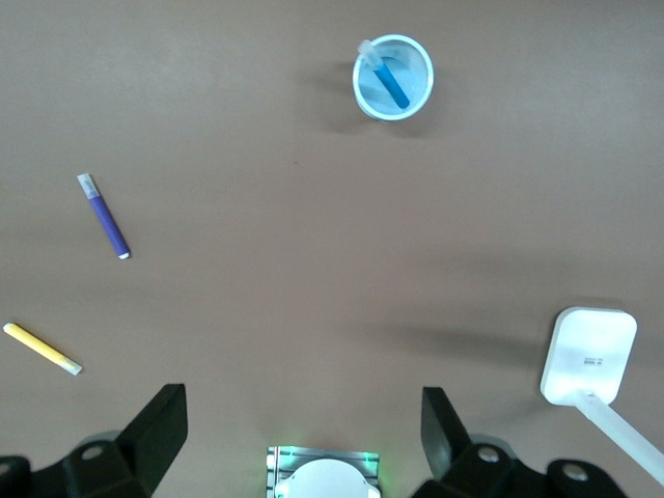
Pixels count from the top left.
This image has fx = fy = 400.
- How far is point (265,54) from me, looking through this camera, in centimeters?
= 53.5
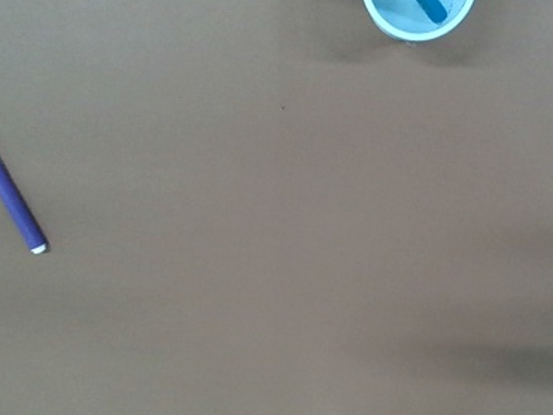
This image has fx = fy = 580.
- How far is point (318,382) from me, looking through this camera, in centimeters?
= 63.1
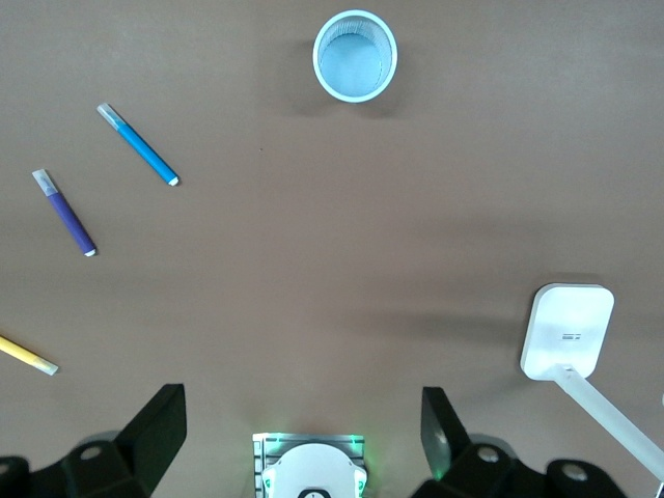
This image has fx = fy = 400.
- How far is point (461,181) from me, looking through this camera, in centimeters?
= 56.5
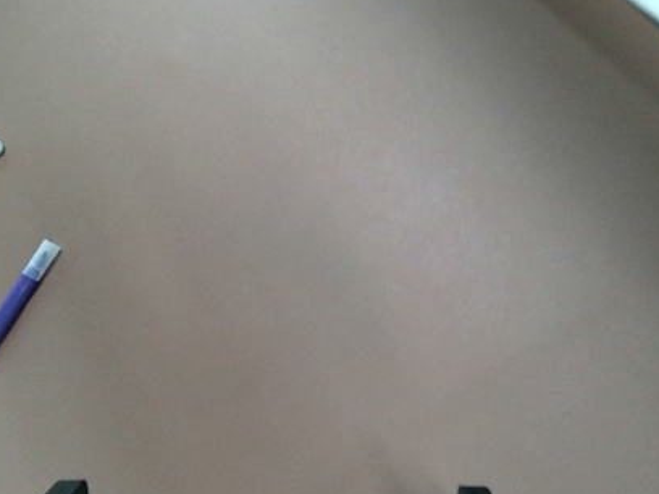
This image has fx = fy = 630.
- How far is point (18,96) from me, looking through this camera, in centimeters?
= 64.1
